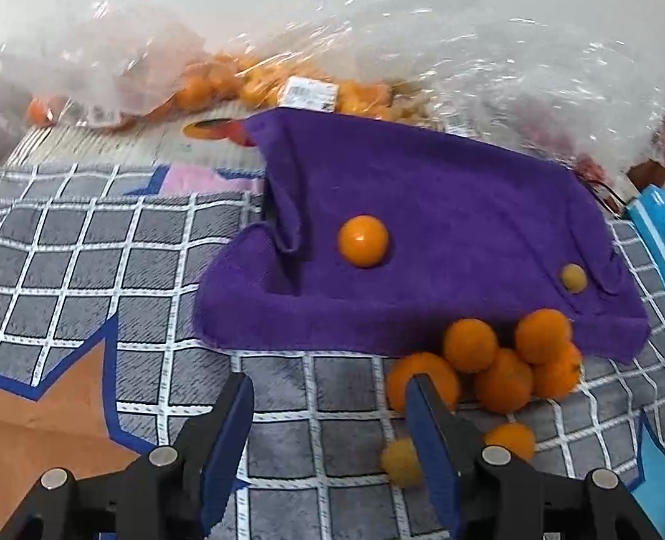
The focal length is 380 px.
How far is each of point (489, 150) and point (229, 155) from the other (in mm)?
253

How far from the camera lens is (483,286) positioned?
276 millimetres

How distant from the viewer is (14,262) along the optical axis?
0.211 metres

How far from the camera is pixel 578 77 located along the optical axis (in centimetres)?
29.4

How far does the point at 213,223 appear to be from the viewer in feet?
0.852

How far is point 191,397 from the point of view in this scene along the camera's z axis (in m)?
0.185

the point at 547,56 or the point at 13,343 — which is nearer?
the point at 13,343

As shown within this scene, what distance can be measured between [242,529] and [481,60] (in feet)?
1.438

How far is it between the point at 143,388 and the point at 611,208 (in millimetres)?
531

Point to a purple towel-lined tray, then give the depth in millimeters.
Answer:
(460, 201), 335 millimeters

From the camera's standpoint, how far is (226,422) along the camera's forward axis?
87 mm

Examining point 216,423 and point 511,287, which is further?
point 511,287

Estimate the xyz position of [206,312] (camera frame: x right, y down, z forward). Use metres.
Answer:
(-0.069, 0.023, 0.201)

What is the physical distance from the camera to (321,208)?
293 millimetres

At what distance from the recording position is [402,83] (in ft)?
1.269

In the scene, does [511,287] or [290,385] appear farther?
[511,287]

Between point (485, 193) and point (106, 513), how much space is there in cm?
37.6

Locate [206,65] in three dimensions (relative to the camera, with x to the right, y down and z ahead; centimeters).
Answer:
(-13.8, -22.8, 36.6)
